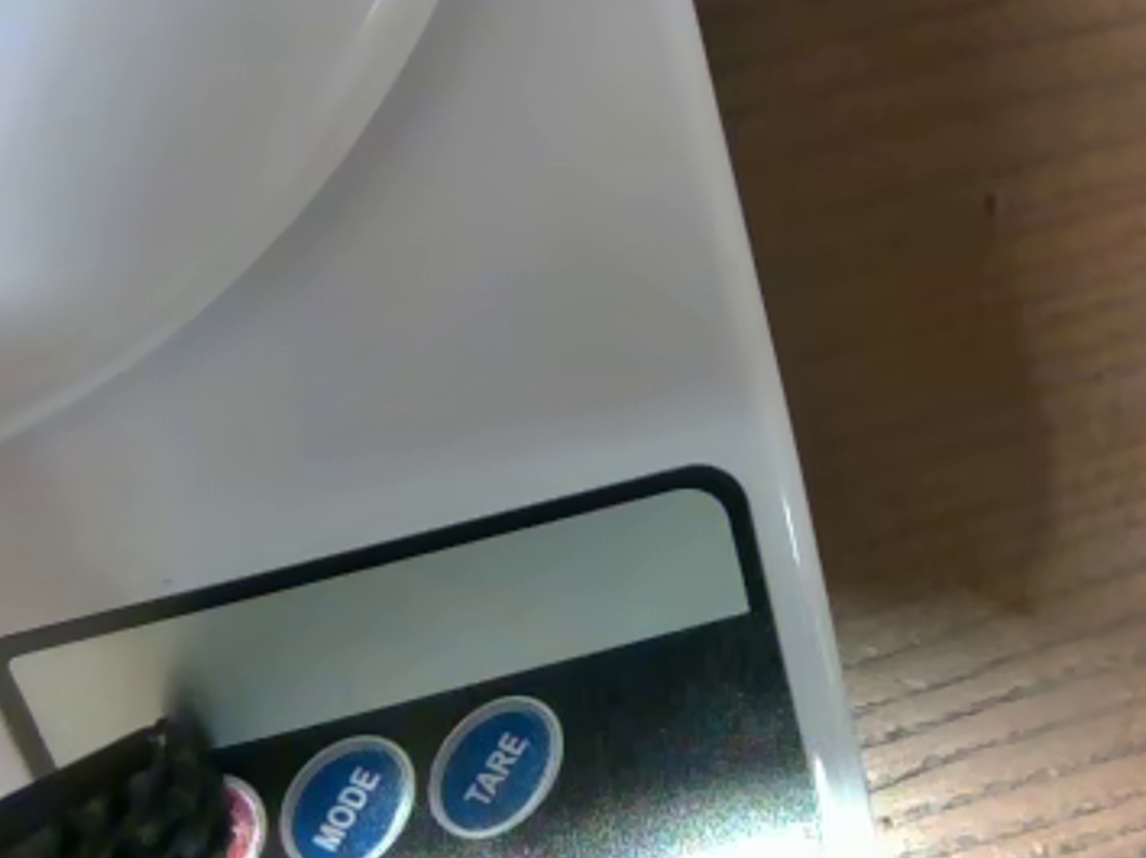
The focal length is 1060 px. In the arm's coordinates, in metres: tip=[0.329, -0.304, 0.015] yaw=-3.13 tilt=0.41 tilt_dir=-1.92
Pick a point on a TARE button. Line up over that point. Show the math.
TARE button: at (500, 756)
Going straight down, the gripper lands at: (703, 783)
Gap right in the picture ≈ -0.019 m
Gap up in the picture ≈ 0.004 m
Picture right, in the arm's axes = (cos(yaw), sin(yaw)) = (cos(-3.13), sin(-3.13)) = (-1.000, -0.012)
Picture up, in the arm's axes = (-sin(yaw), cos(yaw)) = (0.012, -1.000)
Move = gap right * picture right + gap up * picture up = -0.019 * (-1.000, -0.012) + 0.004 * (0.012, -1.000) = (0.019, -0.004) m
Target = tip + move = (0.329, -0.304) + (0.019, -0.004) = (0.348, -0.308) m
Length of the move = sqrt(0.019^2 + (-0.004)^2) = 0.019 m
Lined up before moving (within 0.02 m)? 0.019 < 0.02, so yes
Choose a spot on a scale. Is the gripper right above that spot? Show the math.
Scale: at (399, 535)
Going straight down, the gripper lands at: (703, 783)
Gap right in the picture ≈ -0.028 m
Gap up in the picture ≈ 0.025 m
Picture right, in the arm's axes = (cos(yaw), sin(yaw)) = (cos(-3.13), sin(-3.13)) = (-1.000, -0.012)
Picture up, in the arm's axes = (-sin(yaw), cos(yaw)) = (0.012, -1.000)
Move = gap right * picture right + gap up * picture up = -0.028 * (-1.000, -0.012) + 0.025 * (0.012, -1.000) = (0.028, -0.025) m
Target = tip + move = (0.329, -0.304) + (0.028, -0.025) = (0.357, -0.329) m
Length of the move = sqrt(0.028^2 + (-0.025)^2) = 0.038 m
Lined up (within 0.02 m)? 0.038 >= 0.02, so no
